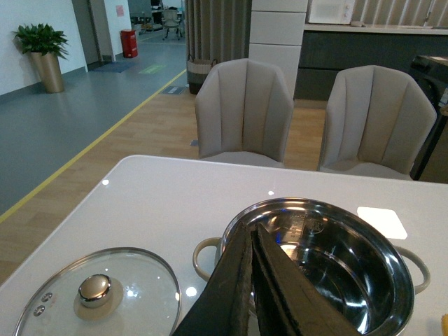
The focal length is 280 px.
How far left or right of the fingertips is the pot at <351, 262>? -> right 18.2 cm
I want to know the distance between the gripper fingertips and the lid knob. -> 38.2 cm
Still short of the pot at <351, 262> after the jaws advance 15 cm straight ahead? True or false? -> true
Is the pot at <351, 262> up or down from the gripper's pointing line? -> down
